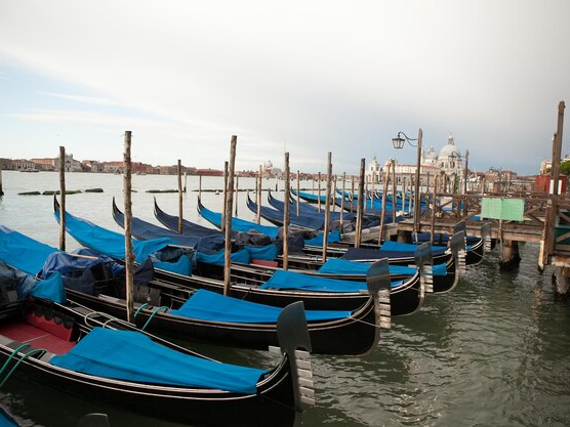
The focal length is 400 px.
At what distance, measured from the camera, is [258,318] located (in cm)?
459

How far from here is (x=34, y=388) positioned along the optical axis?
4.34 metres

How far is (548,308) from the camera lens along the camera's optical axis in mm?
7424

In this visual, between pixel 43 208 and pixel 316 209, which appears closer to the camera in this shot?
pixel 316 209

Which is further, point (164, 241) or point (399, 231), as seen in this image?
point (399, 231)

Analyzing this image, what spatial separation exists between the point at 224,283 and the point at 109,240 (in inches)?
143

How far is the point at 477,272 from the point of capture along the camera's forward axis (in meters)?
10.3

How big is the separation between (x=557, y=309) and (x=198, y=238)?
7378mm

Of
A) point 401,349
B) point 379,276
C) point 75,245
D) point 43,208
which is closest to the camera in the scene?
point 379,276

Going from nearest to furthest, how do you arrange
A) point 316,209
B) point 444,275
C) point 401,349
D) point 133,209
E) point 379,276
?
point 379,276, point 401,349, point 444,275, point 316,209, point 133,209

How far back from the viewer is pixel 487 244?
27.8 ft

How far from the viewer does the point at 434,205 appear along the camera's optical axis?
1065cm

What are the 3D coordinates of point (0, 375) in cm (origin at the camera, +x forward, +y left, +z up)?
(406, 279, -159)

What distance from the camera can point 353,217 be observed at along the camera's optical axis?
15.3 meters

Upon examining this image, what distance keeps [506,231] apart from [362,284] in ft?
19.0

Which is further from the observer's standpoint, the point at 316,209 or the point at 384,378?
the point at 316,209

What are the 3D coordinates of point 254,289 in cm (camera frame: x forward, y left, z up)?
(600, 45, -113)

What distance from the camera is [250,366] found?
502cm

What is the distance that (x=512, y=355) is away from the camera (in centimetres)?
546

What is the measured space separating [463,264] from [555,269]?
4.45 meters

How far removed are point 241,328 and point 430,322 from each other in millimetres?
3606

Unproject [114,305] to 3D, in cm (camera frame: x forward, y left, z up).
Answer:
(537, 224, -121)

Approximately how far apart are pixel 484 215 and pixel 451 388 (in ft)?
20.3
